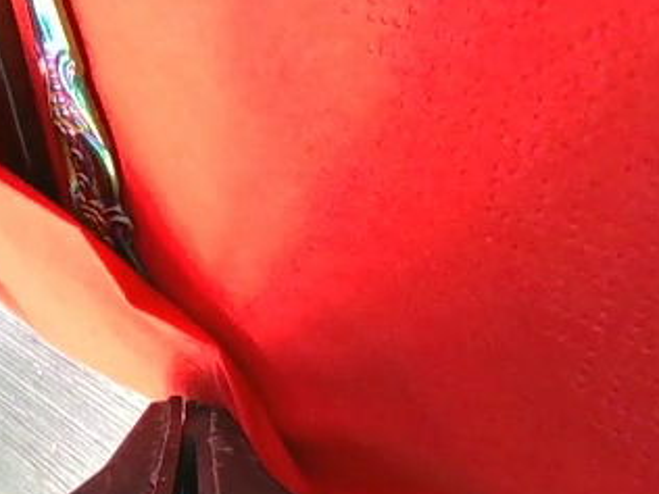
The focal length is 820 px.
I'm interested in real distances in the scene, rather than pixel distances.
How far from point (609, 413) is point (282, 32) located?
5.5cm

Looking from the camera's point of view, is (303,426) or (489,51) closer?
(489,51)

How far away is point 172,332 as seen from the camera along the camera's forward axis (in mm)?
132

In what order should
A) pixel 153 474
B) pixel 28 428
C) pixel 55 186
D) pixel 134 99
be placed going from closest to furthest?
pixel 153 474
pixel 134 99
pixel 55 186
pixel 28 428

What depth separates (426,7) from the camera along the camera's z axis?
0.085 meters

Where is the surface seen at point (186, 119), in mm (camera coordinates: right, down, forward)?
(-20, -18, 115)

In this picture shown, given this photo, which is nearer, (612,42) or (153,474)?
(612,42)

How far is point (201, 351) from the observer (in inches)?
5.14

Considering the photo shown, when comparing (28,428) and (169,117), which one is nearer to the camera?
(169,117)

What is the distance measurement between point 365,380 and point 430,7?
0.164 ft

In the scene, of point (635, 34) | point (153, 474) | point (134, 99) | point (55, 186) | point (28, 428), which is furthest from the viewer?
point (28, 428)

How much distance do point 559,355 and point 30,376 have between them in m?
0.157

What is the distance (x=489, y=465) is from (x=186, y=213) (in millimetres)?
57

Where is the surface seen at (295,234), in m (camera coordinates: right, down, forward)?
(-0.005, -0.002, 0.110)

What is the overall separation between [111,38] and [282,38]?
33 mm

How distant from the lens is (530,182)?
0.085m

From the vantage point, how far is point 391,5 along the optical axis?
0.286 feet

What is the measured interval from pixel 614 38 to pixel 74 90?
0.262 ft

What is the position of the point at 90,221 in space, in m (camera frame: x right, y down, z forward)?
(-0.042, -0.005, 0.140)

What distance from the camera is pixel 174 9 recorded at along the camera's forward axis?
107 mm

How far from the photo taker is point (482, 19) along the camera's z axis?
82 millimetres

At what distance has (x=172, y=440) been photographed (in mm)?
116

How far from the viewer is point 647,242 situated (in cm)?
7.9
